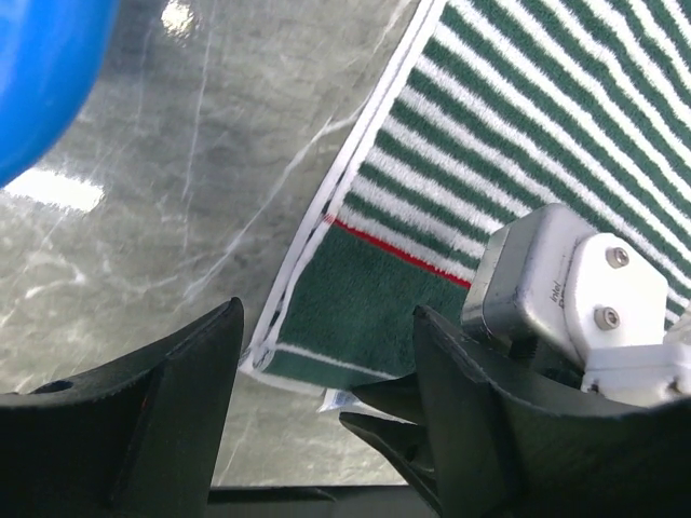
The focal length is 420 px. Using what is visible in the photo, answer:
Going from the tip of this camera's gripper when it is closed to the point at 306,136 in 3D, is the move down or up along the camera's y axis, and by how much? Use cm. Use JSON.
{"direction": "up", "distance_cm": 7.7}

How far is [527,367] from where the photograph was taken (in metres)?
0.09

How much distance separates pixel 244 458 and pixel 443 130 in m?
0.22

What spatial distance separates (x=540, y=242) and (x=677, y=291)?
355 mm

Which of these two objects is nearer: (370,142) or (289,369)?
(370,142)

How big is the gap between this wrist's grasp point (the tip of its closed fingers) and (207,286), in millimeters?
86

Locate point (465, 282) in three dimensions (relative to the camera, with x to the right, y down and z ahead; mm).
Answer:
(77, 13, 267)

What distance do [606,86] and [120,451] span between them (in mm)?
302

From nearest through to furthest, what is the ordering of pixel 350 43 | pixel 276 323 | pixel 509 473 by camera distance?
pixel 509 473 → pixel 350 43 → pixel 276 323

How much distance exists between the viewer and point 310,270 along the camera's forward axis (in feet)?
0.74

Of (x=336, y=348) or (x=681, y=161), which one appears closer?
(x=336, y=348)

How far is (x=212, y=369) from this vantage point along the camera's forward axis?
0.383ft

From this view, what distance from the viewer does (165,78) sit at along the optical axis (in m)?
0.17

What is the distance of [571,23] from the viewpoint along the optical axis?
0.752 ft

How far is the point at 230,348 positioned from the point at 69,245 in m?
0.10

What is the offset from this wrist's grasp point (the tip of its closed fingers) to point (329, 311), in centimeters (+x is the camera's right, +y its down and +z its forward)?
(-0.2, 1.0, 8.9)

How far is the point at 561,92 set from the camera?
0.797ft

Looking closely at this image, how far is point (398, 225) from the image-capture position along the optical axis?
23.4 centimetres

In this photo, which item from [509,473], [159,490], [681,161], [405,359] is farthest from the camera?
[681,161]

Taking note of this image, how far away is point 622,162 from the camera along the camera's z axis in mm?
281

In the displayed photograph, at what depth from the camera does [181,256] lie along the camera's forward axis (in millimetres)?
199

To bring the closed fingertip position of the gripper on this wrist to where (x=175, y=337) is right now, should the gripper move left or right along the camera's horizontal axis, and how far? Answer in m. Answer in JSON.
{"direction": "left", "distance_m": 0.037}

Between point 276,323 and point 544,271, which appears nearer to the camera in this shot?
point 544,271

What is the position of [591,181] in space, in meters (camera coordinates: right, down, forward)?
(0.163, -0.053, 0.277)

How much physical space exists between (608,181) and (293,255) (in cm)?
22.0

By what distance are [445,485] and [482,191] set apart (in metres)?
0.18

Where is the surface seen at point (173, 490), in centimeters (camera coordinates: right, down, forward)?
(-3.8, 5.0, 9.2)
